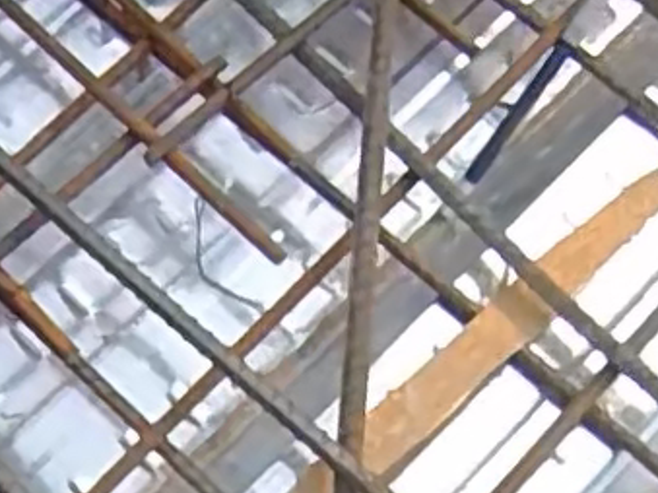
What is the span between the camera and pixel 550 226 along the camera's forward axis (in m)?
0.616

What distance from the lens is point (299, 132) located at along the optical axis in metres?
0.692

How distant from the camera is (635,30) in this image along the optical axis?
70.0 cm

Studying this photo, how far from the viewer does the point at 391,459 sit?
21.90 inches

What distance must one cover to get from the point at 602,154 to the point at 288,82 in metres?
0.183

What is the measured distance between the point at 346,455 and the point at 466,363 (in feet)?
0.277

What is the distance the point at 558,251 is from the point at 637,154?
2.94 inches

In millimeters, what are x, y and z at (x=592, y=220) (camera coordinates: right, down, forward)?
(135, -13, 607)

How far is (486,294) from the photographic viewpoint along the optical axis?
60.8cm

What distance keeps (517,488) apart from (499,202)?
17.0 centimetres

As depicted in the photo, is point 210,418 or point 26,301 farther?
point 210,418

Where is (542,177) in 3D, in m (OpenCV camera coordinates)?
(0.116, -0.037, 0.648)

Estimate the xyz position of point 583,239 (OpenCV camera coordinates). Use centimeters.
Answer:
(12.9, -0.3, 60.1)

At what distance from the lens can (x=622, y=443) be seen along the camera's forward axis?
0.572 metres

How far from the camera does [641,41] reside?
0.697 meters

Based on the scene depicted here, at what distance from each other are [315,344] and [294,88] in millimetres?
153

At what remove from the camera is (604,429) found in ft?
1.874

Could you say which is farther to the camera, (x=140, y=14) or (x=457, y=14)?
(x=457, y=14)

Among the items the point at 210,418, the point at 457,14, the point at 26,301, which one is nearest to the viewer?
the point at 26,301

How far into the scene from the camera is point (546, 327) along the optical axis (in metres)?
0.587

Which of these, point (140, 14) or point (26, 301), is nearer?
point (26, 301)

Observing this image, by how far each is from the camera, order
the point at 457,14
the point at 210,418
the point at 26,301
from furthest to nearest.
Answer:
the point at 457,14
the point at 210,418
the point at 26,301

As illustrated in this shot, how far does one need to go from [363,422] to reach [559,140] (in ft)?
0.707
